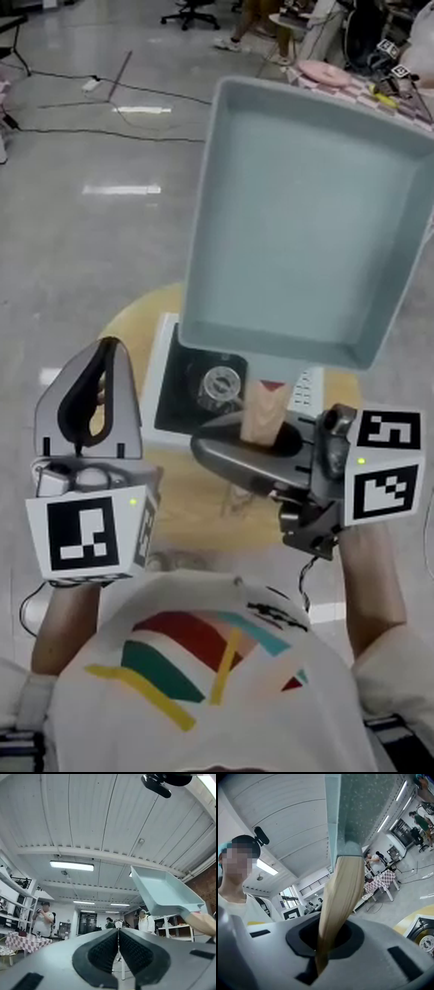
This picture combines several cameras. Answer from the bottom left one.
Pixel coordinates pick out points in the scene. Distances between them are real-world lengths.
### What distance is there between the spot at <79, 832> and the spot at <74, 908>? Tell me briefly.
Best guess: 15.9 ft.

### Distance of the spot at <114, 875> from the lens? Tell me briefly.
About 9.8 ft.

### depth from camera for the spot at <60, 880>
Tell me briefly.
11.3 ft or so.

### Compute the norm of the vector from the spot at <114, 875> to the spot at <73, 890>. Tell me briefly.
About 8.3 ft apart.

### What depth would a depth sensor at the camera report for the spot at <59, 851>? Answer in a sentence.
I'd say 6.1 ft.

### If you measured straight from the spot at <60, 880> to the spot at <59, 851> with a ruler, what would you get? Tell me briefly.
6.5 ft or so.

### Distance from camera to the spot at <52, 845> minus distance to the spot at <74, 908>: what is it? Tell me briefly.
-10.6 ft, approximately.

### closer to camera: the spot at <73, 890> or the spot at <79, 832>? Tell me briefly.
The spot at <79, 832>, by the look of it.

